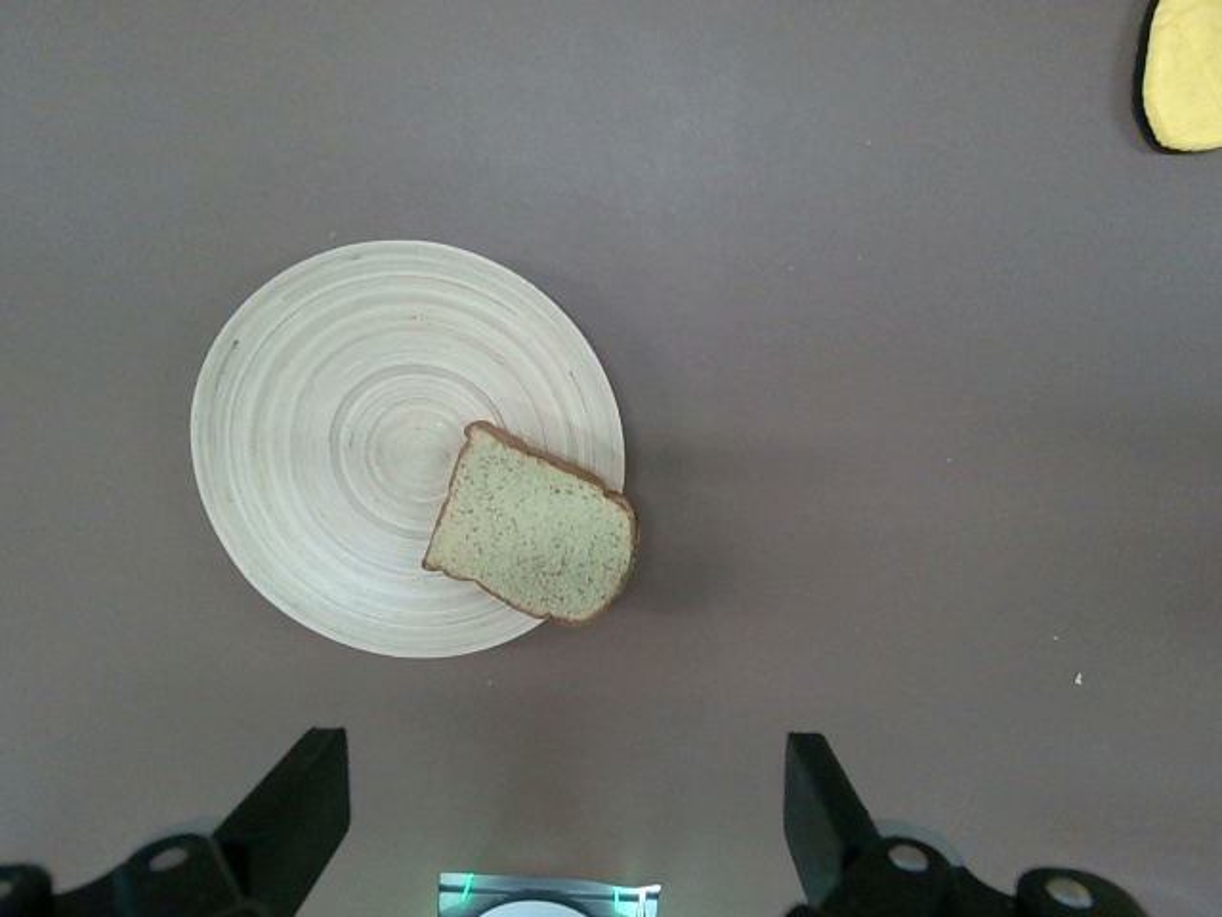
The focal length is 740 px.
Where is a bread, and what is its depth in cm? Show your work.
Position in the image: (533, 524)
Edge pixels: (449, 492), (628, 575)
Size in the image = sqrt((628 - 449)**2 + (575 - 492)**2) = 197 px
Real size ~ 14.0 cm
Depth = focal length * real size / size in the image = 740 * 14.0 / 197 = 52.6 cm
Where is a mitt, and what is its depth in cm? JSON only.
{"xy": [1184, 67], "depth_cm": 48.2}
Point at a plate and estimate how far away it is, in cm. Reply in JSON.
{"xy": [344, 419], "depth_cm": 53.1}
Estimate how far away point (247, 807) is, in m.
0.118
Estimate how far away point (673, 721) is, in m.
0.607
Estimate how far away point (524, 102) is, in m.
0.488
